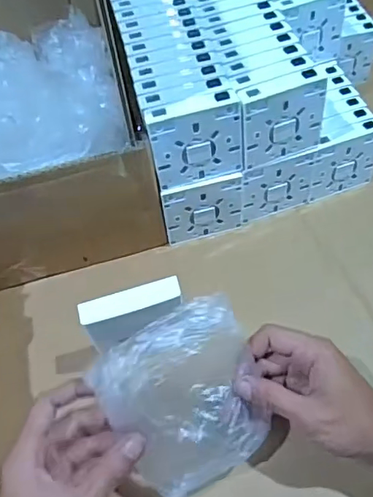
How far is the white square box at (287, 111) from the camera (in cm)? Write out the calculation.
Edges: (323, 70), (244, 169)
Physical size ≈ 12.4 cm
Size in pixels = √((323 - 244)² + (169 - 70)²) = 127 px
Focal length ≈ 480 px
Distance = focal length · physical size / size in pixels = 480 · 12.4 / 127 = 46.9 cm
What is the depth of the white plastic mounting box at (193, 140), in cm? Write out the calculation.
Edges: (150, 148), (242, 125)
Physical size ≈ 9.0 cm
Size in pixels = √((242 - 150)² + (148 - 125)²) = 95 px
Distance = focal length · physical size / size in pixels = 480 · 9.0 / 95 = 45.5 cm
